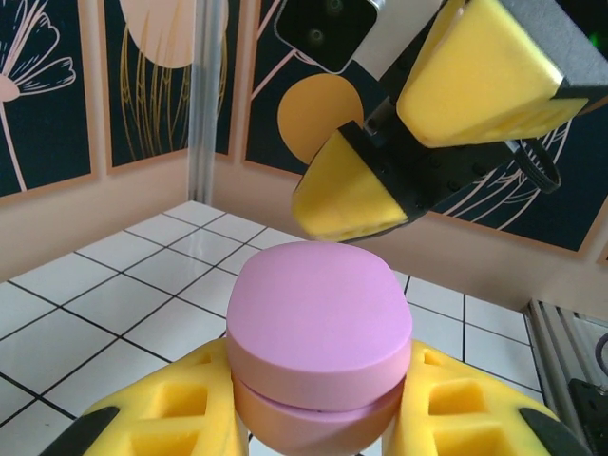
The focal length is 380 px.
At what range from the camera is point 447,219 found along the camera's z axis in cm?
71.1

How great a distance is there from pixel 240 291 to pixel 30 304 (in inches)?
20.42

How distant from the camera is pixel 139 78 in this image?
2.082 feet

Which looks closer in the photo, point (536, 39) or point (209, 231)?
point (536, 39)

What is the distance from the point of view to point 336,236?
0.167 m

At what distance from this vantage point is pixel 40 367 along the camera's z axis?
15.50 inches

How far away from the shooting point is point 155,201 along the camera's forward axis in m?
0.768

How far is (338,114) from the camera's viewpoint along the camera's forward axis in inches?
28.29

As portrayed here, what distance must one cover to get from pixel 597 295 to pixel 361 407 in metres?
0.787

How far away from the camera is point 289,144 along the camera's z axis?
0.776 m

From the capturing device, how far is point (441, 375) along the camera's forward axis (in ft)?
0.235

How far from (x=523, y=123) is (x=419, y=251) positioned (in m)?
0.668

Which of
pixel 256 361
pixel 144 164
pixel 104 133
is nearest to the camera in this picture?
pixel 256 361

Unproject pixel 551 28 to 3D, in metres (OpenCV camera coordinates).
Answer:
(0.068, -0.055, 0.102)

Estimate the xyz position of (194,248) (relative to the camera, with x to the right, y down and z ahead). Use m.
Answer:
(-0.190, 0.032, 0.663)

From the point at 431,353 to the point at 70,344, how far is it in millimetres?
466

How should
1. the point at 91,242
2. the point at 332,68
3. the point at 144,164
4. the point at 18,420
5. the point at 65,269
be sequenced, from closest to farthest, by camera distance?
the point at 332,68, the point at 18,420, the point at 65,269, the point at 91,242, the point at 144,164

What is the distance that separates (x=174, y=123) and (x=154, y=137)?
0.061m

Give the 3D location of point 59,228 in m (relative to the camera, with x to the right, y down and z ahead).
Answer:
(-0.374, -0.003, 0.573)

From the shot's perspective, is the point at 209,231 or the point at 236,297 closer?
the point at 236,297

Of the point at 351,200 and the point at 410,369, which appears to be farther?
the point at 351,200

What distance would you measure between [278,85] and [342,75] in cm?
13.0

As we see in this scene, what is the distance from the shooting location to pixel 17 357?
0.400 meters
